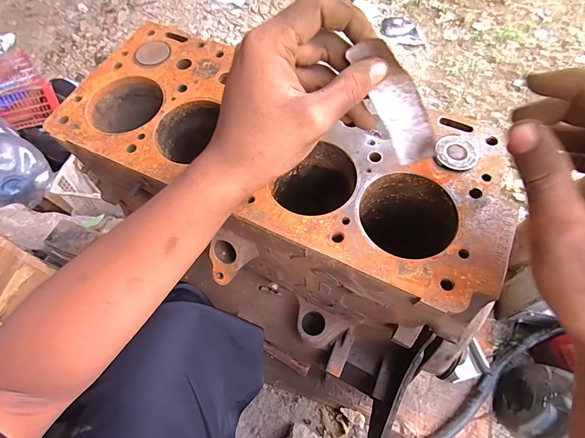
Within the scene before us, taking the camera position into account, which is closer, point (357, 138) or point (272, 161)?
point (272, 161)

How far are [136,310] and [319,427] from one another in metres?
0.541

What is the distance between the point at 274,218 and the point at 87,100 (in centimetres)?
24.0

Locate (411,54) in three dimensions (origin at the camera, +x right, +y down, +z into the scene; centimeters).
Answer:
(66.9, -92.8, 183.0)

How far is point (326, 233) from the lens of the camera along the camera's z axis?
0.264 meters

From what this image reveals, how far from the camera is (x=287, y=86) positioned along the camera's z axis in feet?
0.640

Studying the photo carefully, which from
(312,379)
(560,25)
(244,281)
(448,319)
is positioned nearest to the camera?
(448,319)

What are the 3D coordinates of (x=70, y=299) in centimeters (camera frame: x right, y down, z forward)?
(-15.8, 5.7, 23.1)

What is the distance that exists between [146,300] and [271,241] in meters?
0.111

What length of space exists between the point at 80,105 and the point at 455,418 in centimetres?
76.8

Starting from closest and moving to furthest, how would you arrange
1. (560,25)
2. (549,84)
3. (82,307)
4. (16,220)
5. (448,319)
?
(549,84) → (82,307) → (448,319) → (16,220) → (560,25)

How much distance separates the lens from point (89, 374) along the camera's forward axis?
25.2 centimetres

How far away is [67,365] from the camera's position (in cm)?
23.7

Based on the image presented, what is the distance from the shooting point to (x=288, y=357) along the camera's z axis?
643mm

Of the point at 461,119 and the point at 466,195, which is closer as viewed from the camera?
the point at 466,195

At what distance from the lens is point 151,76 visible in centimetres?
34.8

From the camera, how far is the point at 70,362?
238mm

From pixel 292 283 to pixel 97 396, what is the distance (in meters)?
0.224

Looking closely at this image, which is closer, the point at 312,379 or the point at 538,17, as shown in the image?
the point at 312,379

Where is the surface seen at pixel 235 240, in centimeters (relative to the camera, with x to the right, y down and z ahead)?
(-5.8, 2.3, 33.2)

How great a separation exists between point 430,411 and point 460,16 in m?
2.146

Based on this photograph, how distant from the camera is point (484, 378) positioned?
2.079ft

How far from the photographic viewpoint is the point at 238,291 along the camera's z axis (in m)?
0.516
